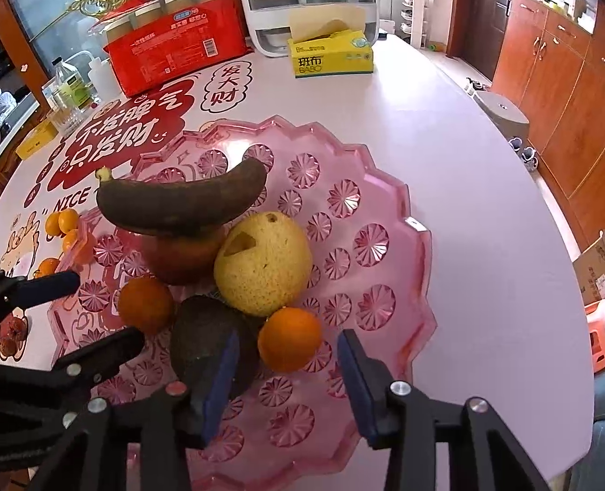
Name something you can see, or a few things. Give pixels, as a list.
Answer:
- avocado (205, 346)

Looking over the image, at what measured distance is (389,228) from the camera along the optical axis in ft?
0.551

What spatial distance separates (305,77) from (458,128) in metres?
0.250

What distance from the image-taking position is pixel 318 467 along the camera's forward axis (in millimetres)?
92

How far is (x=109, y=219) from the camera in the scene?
0.474 feet

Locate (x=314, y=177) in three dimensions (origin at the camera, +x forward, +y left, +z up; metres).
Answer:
(0.213, -0.010, 0.054)

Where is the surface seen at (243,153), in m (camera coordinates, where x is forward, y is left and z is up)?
(0.228, 0.051, 0.082)

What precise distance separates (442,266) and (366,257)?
87 mm

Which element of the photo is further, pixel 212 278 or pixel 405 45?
pixel 405 45

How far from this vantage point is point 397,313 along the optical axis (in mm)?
140

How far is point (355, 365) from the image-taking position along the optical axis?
0.090 metres

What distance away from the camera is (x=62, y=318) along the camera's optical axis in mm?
143

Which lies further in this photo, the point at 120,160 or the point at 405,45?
the point at 405,45

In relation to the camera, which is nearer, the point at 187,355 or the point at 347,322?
the point at 187,355

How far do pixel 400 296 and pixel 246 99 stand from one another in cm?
36.4

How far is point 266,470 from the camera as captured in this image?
0.097 m

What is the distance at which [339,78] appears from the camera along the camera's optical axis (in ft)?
1.257

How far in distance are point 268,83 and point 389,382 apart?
44.8cm
